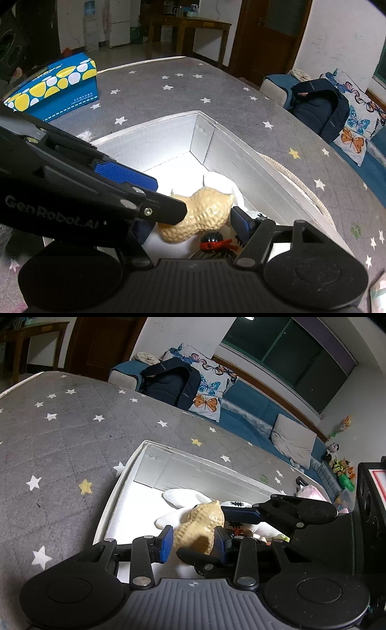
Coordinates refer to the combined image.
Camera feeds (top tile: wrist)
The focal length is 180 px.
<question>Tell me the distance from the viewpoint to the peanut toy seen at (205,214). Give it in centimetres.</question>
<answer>~14.7 centimetres.</answer>
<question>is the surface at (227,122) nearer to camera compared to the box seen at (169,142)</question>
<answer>No.</answer>
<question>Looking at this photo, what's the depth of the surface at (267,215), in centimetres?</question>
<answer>~17.6 centimetres.</answer>
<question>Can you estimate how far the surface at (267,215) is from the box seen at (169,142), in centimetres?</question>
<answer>~14.2 centimetres.</answer>
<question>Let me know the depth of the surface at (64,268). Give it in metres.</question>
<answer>~0.041 metres.</answer>
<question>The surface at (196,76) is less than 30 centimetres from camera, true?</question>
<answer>No.</answer>
